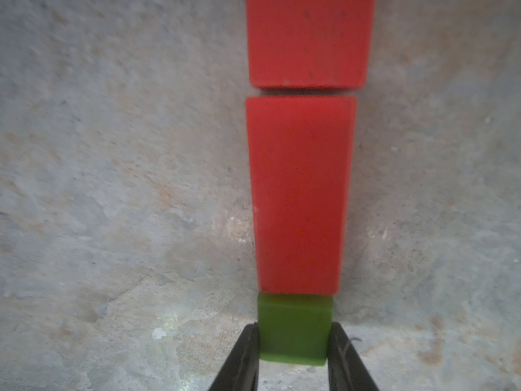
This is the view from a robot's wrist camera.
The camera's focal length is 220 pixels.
* **claw tip to the red block near (302, 219) distance:** 54 millimeters
* **the small green block near (293, 316) up/down from approach axis (gripper frame):** 13 millimeters up
